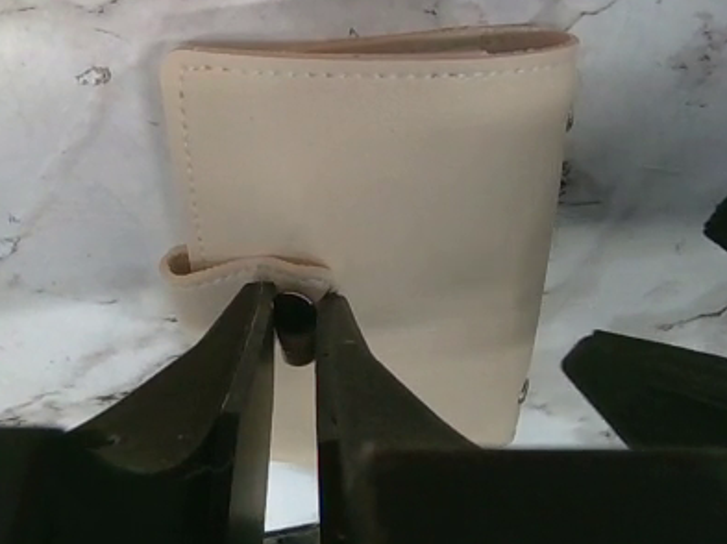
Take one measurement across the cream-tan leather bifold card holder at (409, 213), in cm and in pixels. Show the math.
Physical span ~ 8.0 cm
Opposite edges: (172, 199), (549, 239)
Span in the image = sqrt((549 - 172)**2 + (239 - 199)**2) = 379 px
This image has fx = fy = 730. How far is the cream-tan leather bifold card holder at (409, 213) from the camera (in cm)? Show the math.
Depth = focal length * physical span / span in the image = 730 * 8.0 / 379 = 15.4 cm
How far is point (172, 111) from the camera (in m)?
0.14
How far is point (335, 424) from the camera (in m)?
0.08
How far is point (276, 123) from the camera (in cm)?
13.5
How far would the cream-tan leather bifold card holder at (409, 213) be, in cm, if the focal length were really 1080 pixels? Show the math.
Depth = focal length * physical span / span in the image = 1080 * 8.0 / 379 = 22.8 cm
